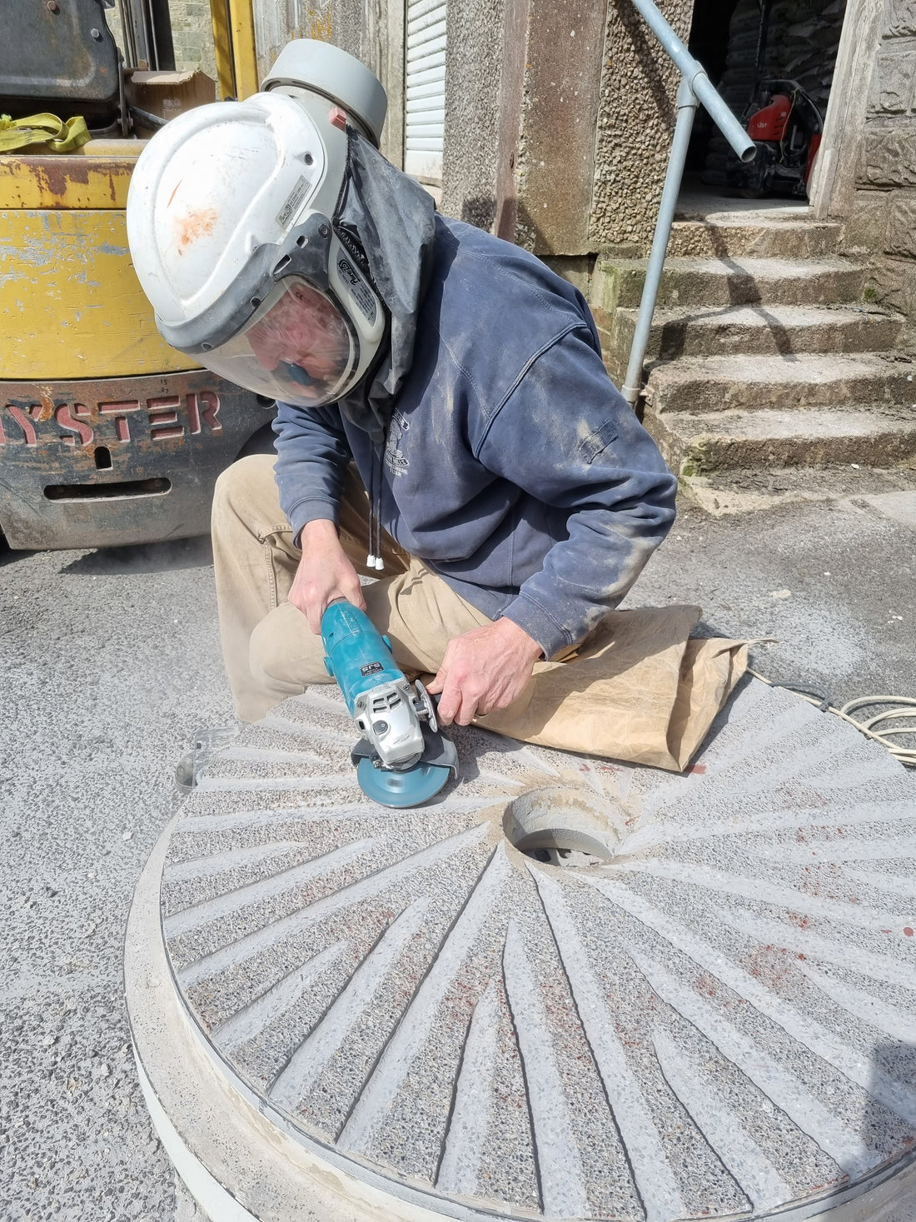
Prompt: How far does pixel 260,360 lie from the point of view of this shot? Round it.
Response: 1.28m.

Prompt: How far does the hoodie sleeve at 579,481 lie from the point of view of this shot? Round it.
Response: 1.28m.

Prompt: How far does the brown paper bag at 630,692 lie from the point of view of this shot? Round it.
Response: 1.43m.

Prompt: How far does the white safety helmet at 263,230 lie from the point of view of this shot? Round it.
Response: 1.17m.

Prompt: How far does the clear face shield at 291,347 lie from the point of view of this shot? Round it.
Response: 1.27m.

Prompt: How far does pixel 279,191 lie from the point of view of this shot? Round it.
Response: 1.18m.

